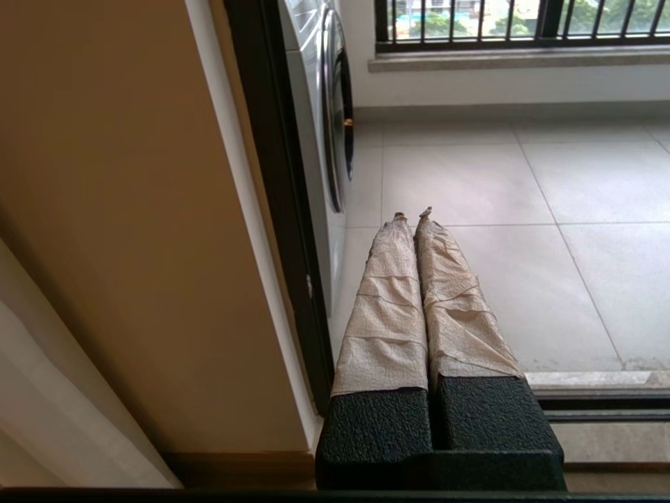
The camera depth at point (407, 201) is 1.65 m.
Point (644, 159) appears at a camera distance of 1.71 m.
The distance from the camera to point (52, 451) is 0.58 m.
The camera depth at point (560, 105) is 1.99 m.
